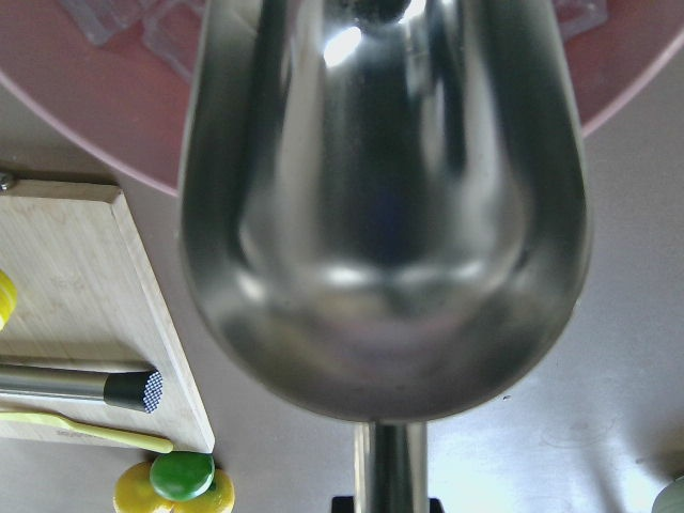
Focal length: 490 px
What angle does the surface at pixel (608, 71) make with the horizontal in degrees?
62°
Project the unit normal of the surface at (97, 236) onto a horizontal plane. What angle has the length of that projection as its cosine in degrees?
89°
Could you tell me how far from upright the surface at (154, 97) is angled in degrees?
32°
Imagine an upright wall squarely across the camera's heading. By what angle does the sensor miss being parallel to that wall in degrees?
45°
